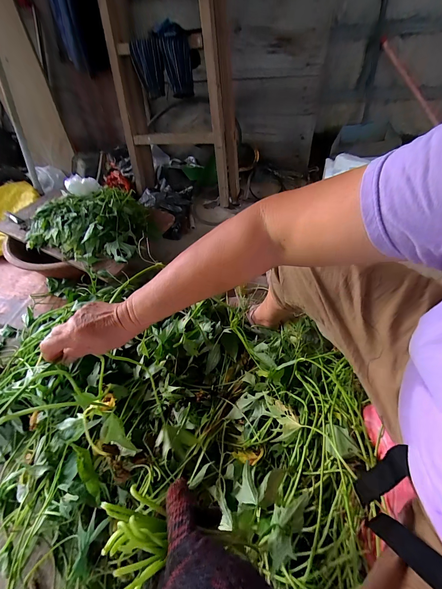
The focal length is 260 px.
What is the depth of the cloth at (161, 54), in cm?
115.5
